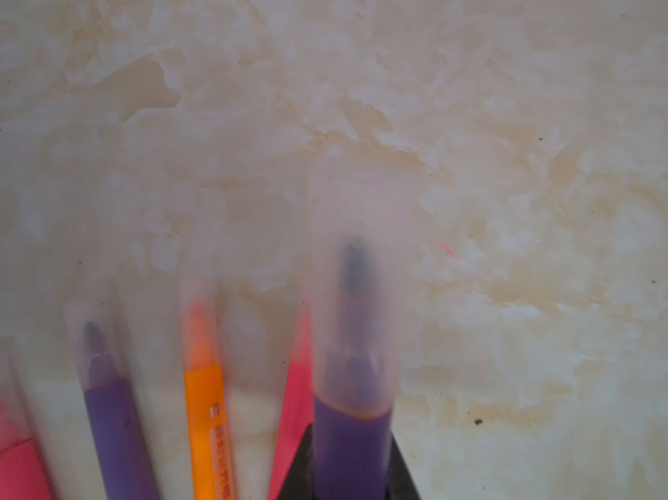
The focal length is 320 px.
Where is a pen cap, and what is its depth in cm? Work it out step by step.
Position in the image: (365, 199)
Opposite edges: (310, 292), (404, 293)
Span in pixels = sqrt((404 - 310)**2 + (293 - 292)**2) = 94 px
Physical span ~ 4.3 cm
Distance = focal length * physical span / span in pixels = 320 * 4.3 / 94 = 14.6 cm
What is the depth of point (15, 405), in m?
0.139
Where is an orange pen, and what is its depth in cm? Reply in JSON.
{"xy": [206, 409], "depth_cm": 13.0}
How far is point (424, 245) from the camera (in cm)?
15.1
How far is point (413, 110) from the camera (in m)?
0.159
